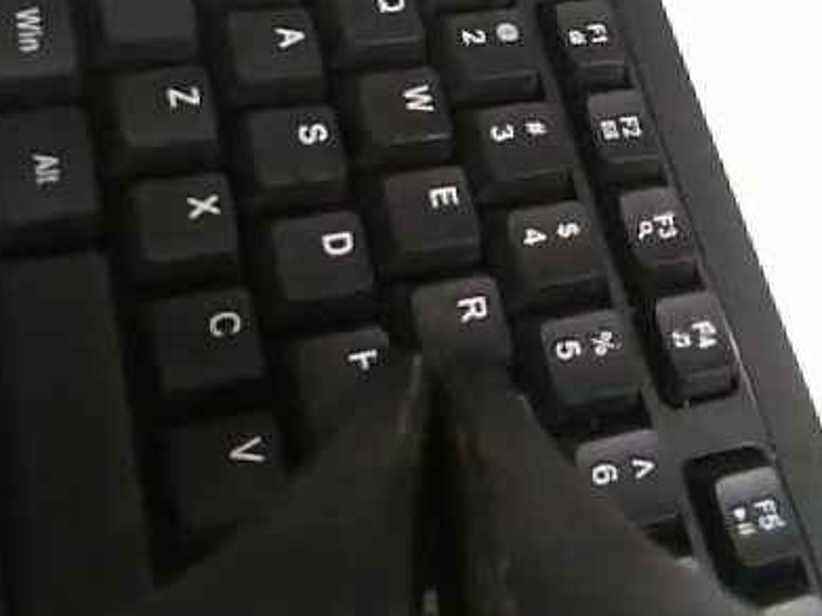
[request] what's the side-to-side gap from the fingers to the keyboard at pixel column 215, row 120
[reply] Just about 3.4 centimetres to the left.
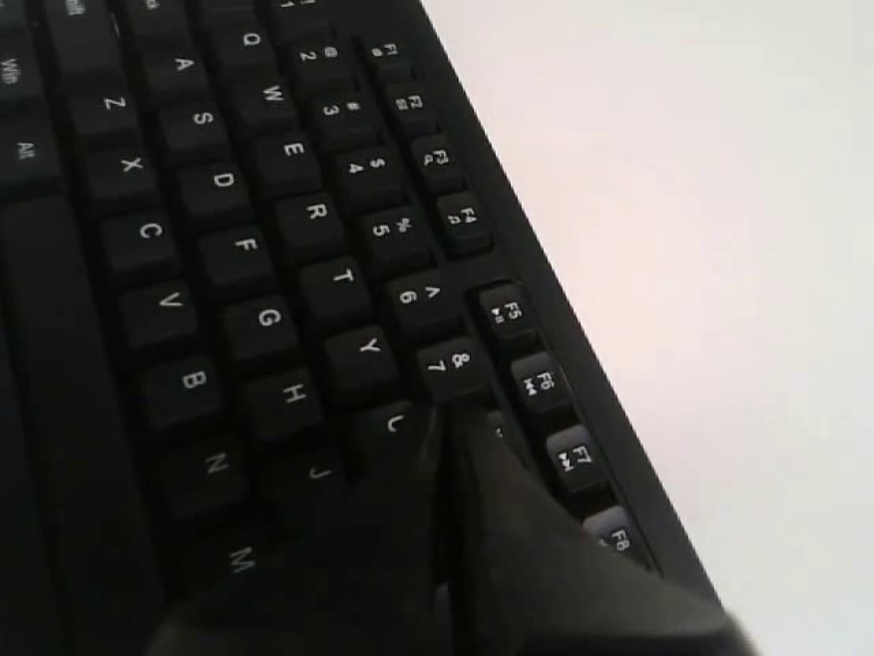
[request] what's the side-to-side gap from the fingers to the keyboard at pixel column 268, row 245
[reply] Just about 4.2 centimetres to the left.
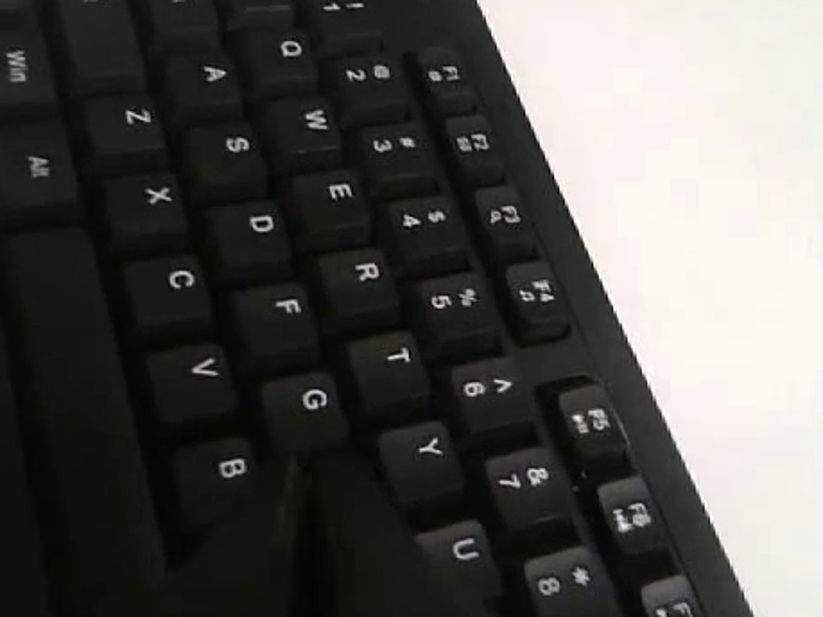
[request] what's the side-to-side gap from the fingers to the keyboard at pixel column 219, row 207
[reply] Just about 1.6 centimetres to the left.
